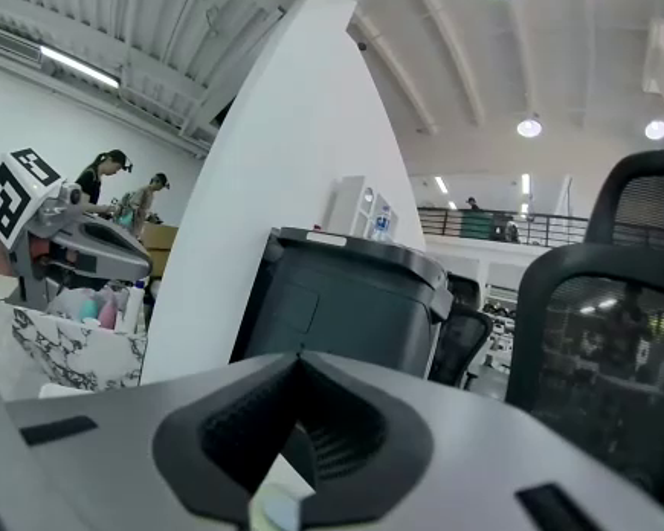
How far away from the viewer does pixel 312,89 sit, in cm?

72.2

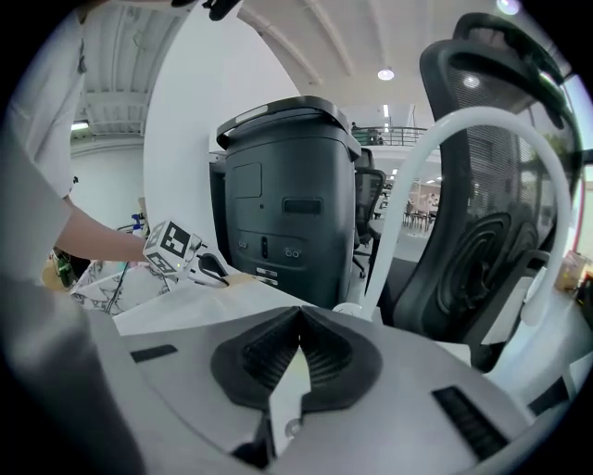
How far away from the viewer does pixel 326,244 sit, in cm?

44.5

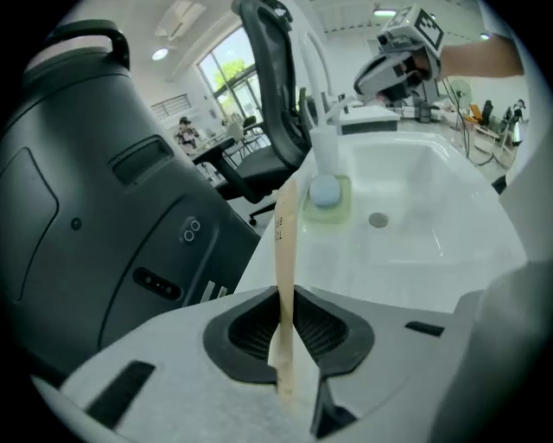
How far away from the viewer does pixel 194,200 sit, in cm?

24.8

